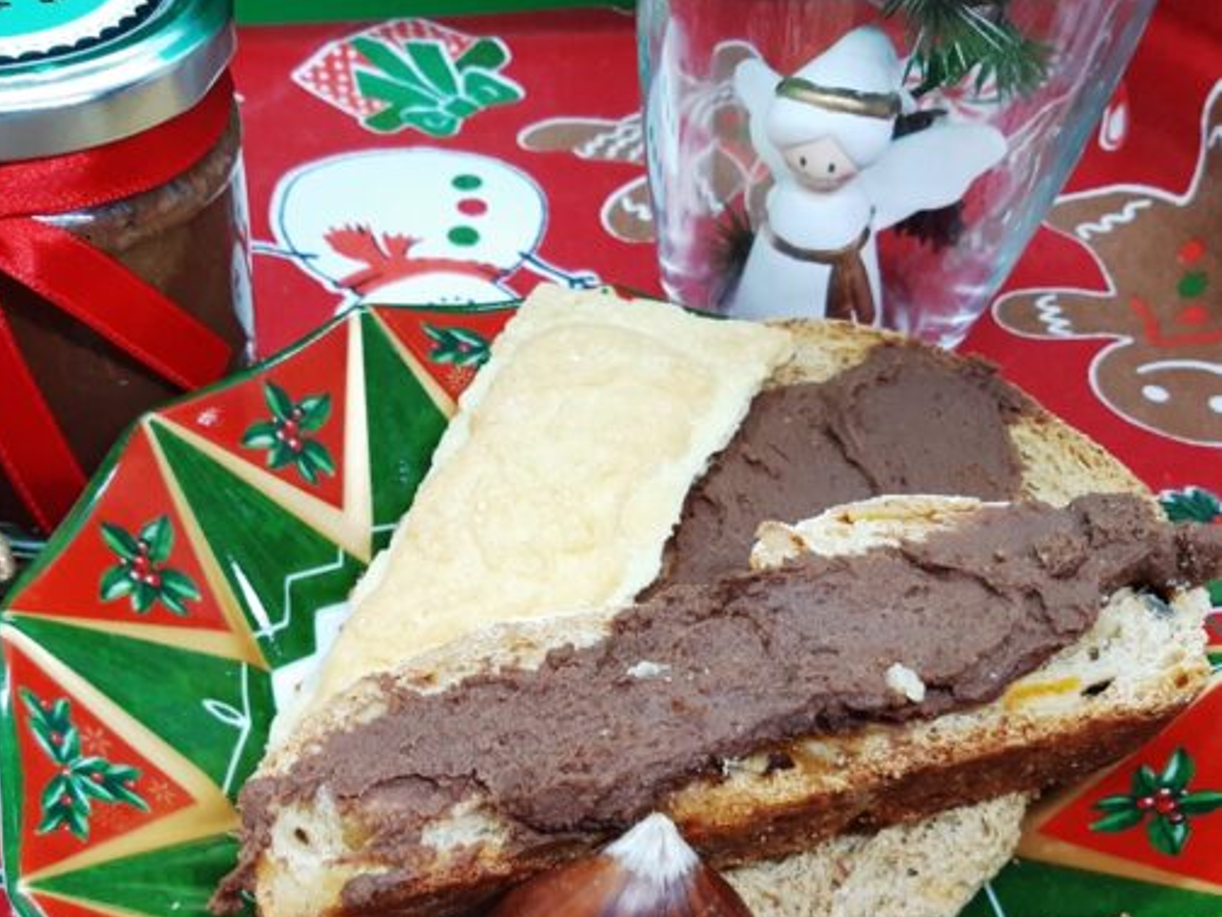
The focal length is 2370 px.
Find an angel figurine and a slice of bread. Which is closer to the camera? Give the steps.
Angel figurine: pixel (842, 175), depth ≈ 33.7 cm
Slice of bread: pixel (762, 792), depth ≈ 28.5 cm
Compare the depths: 28.5 < 33.7
Closer to the camera: slice of bread
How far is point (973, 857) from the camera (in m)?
0.294
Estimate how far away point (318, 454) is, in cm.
33.4
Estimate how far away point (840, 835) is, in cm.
29.7
